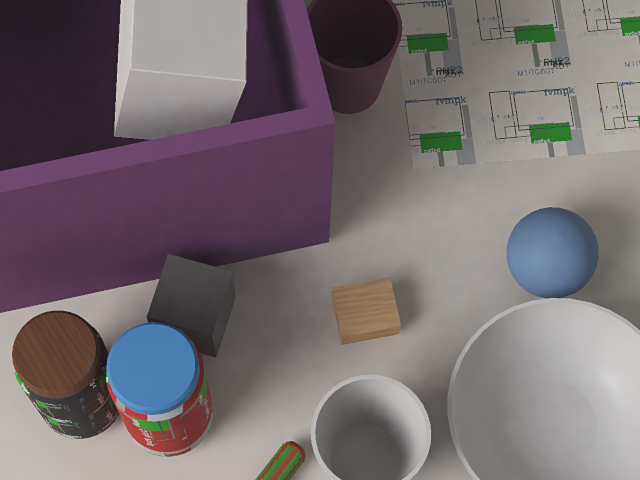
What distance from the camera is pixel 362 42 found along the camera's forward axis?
117.5 cm

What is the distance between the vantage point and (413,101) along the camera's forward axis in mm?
1188

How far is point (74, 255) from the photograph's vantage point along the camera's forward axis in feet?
3.45

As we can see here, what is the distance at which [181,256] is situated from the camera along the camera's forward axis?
1.10 meters

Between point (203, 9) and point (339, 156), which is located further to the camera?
point (339, 156)

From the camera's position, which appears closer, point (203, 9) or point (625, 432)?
point (203, 9)

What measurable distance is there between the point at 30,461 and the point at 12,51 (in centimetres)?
32.5

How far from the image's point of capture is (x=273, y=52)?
1.11 metres

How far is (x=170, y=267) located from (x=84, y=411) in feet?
0.40

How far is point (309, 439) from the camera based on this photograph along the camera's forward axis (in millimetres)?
1097

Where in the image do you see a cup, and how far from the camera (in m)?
(355, 46), 1.183 m

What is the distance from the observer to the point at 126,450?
1.09m

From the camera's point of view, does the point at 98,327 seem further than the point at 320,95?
Yes

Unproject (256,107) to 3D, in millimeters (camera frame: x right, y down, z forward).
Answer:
(-49, -103, 1182)

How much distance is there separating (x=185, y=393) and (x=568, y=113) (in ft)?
1.33

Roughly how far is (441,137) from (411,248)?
9.4 centimetres

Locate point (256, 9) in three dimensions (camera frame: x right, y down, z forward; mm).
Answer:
(-49, -178, 1181)

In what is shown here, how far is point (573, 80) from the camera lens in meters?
1.20
